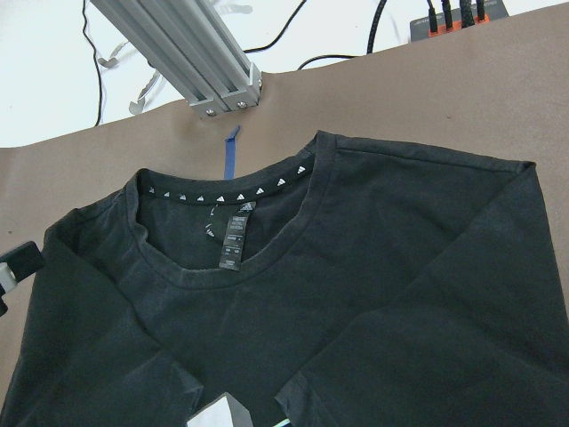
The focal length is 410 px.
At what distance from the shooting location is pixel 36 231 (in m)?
0.442

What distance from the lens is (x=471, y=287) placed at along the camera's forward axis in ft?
0.833

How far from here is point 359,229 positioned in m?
0.298

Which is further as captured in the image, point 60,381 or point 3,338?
point 3,338

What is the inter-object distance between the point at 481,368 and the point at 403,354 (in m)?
0.044

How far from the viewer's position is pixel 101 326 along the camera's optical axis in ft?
1.162

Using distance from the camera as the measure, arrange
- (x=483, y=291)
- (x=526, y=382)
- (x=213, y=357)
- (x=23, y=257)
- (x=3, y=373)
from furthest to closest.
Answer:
(x=3, y=373) > (x=23, y=257) > (x=213, y=357) > (x=483, y=291) > (x=526, y=382)

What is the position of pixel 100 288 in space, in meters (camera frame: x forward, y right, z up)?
(0.370, -0.167, -0.069)

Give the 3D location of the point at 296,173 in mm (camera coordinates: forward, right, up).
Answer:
(331, 9, 31)

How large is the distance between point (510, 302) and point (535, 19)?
21.7cm

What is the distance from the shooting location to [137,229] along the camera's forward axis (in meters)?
0.373

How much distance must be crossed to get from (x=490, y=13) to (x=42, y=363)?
1.768 feet

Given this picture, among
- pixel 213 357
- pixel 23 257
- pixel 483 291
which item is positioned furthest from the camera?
pixel 23 257

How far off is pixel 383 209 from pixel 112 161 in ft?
0.961

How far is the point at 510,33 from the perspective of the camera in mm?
312

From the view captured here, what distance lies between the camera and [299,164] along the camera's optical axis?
13.08 inches

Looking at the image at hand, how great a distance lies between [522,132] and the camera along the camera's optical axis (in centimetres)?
28.2

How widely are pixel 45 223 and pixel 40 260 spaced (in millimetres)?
113

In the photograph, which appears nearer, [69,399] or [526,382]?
[526,382]

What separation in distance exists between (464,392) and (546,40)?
25.3cm

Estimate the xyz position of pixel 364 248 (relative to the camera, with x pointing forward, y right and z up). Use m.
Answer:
(0.292, 0.056, -0.026)

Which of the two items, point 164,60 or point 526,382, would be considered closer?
point 526,382

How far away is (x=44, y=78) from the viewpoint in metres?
0.757
